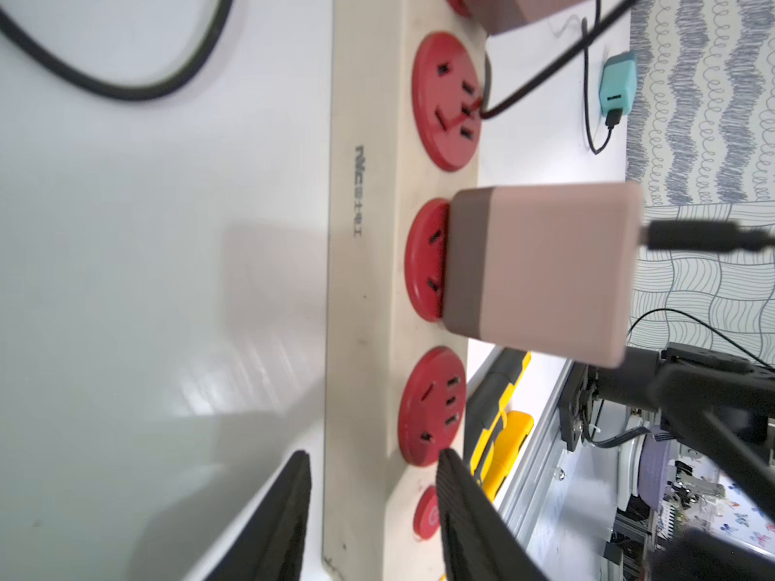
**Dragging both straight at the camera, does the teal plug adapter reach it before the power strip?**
No.

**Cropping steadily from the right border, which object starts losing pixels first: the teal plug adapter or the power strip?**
The teal plug adapter.

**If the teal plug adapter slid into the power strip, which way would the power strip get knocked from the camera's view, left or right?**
Left.

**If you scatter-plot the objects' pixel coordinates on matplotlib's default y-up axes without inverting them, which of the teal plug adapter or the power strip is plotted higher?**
The power strip.

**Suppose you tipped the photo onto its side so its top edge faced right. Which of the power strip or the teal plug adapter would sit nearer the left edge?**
The power strip.

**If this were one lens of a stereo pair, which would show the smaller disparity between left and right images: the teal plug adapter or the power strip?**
The teal plug adapter.

